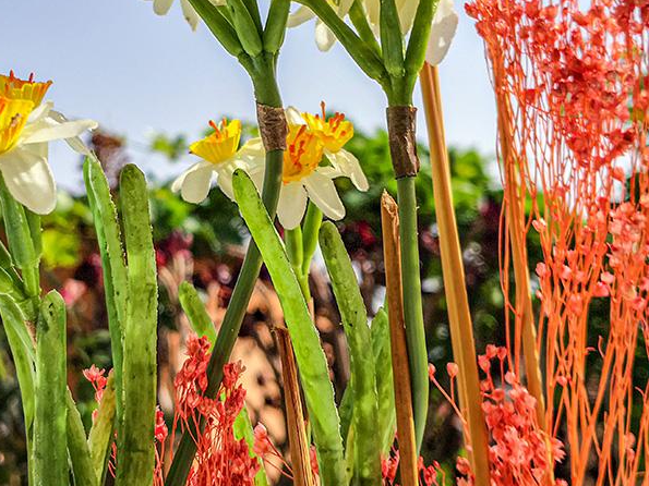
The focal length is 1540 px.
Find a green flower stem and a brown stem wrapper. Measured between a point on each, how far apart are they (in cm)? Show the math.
Green flower stem: pixel (224, 341), depth ~ 44.2 cm
Brown stem wrapper: pixel (403, 141), depth ~ 45.5 cm
Difference across the image ~ 7.9 cm
Depth difference = 45.5 - 44.2 = 1.3 cm
Straight-line distance = sqrt(difference across the image**2 + depth difference**2) = sqrt(7.9**2 + 1.3**2) = 8.0 cm
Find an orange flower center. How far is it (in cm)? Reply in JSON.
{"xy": [14, 87], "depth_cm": 46.2}
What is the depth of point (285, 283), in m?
0.432
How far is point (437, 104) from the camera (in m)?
0.501
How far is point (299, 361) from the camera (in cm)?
43.8
